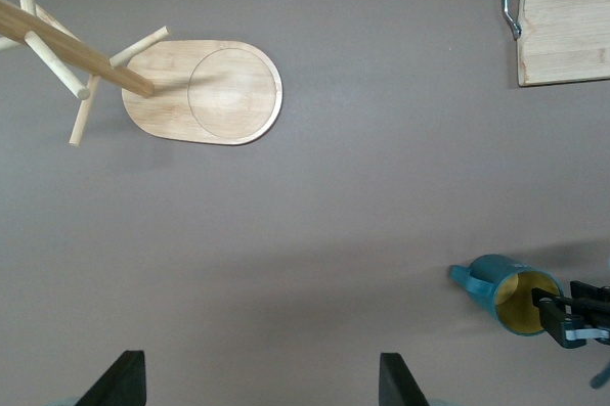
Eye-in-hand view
Side offset from my fingertips to the teal cup @ (497, 281)? Use centimeters. Answer: Just about 25.1 cm to the right.
How far in front of the tool tip does the teal cup @ (497, 281) sit along the tool axis, ignoring sideways offset? Use centimeters. Answer: I'd say 28.7 cm.
